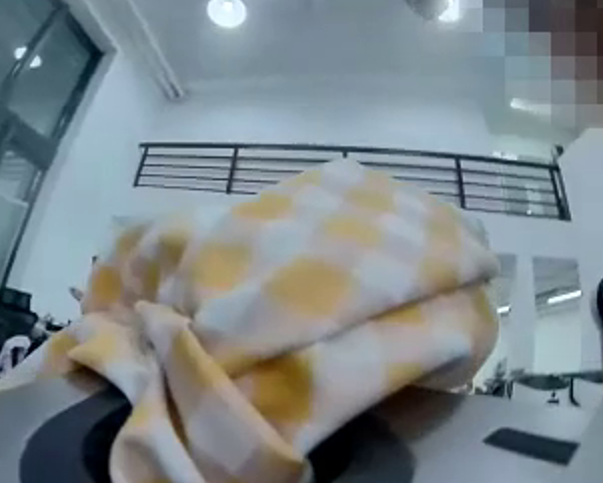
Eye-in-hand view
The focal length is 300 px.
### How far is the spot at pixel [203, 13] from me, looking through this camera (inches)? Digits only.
131.7

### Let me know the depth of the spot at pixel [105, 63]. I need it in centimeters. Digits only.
305.1

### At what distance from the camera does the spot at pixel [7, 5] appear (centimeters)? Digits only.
154.2

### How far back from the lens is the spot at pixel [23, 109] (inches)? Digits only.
84.0

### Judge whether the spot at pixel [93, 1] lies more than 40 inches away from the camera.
yes

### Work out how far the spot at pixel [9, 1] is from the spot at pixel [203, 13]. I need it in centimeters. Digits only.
254.3

